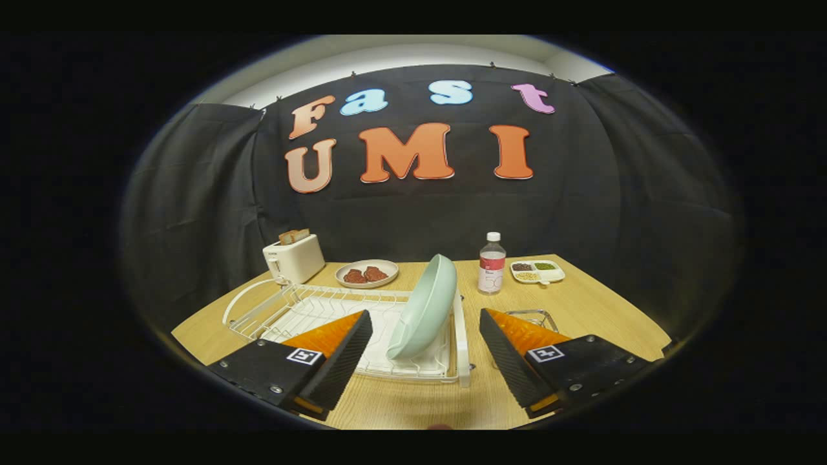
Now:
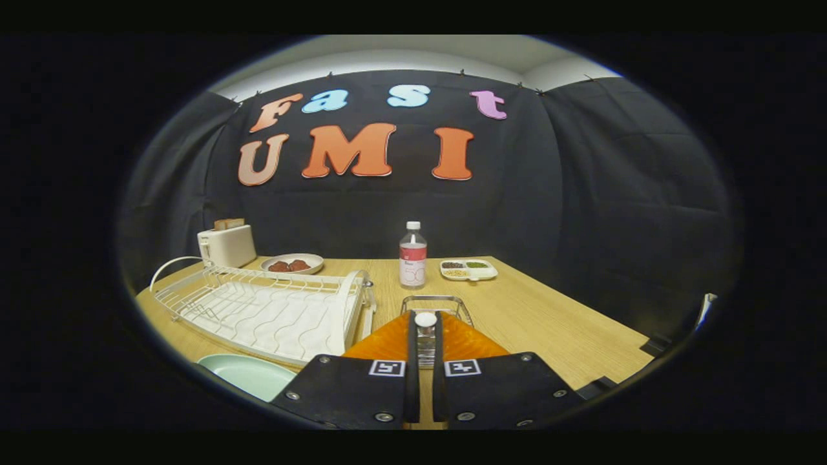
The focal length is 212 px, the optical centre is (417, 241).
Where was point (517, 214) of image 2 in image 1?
[577, 211]
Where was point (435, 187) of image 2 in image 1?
[499, 187]
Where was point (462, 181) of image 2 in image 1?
[525, 179]
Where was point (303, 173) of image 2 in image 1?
[362, 178]
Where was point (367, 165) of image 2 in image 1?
[429, 168]
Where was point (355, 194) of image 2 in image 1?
[419, 197]
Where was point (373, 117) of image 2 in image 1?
[422, 117]
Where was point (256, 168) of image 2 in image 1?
[308, 175]
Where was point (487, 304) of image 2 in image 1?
[558, 309]
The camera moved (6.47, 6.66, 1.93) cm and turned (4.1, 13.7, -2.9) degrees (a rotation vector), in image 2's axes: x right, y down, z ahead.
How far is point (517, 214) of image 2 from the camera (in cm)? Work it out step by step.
Same point in image 1: (577, 211)
Lens distortion: too large to triangulate
Depth by eye: about 79.0 cm
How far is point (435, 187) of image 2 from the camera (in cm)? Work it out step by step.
Same point in image 1: (499, 187)
Lens distortion: too large to triangulate
Depth by eye: about 75.8 cm
